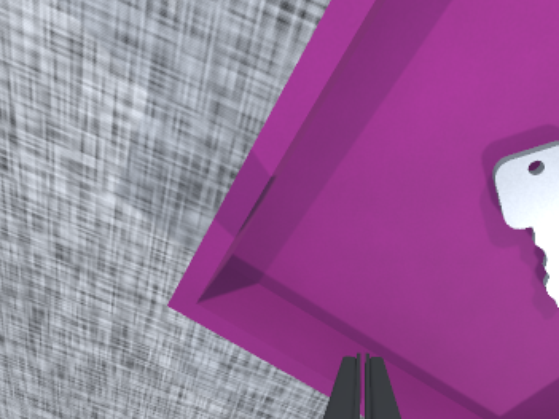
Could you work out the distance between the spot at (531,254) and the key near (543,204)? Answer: 1.8 cm
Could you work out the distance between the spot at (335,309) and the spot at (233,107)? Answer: 7.4 cm
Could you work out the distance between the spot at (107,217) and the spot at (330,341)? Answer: 9.0 cm
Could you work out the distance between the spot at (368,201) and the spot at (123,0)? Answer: 8.4 cm
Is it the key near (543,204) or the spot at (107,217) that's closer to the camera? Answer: The key near (543,204)
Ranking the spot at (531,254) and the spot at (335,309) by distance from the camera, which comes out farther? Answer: The spot at (335,309)
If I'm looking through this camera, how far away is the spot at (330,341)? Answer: 13.1 cm
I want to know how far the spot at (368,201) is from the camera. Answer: 11.3 cm
